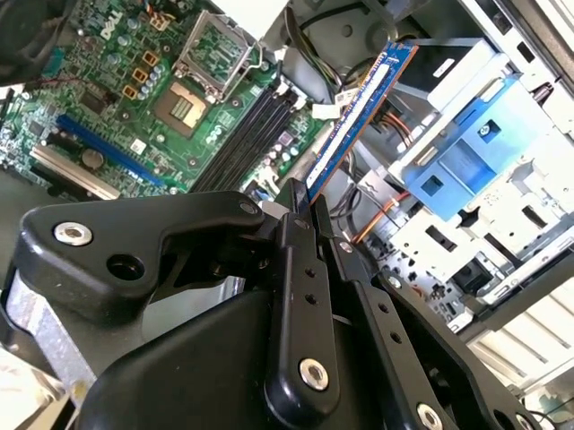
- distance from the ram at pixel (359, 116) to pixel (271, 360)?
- ~11.4 centimetres
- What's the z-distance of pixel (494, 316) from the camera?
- ~26.4 centimetres
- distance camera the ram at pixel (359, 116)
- ~15.0 centimetres
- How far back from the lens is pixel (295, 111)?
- ~33.9 centimetres
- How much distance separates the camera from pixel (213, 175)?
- ~36.4 centimetres
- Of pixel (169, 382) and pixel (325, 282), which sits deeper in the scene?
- Pixel (325, 282)
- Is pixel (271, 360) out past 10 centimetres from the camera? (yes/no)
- No
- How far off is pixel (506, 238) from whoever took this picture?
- ~24.9 centimetres
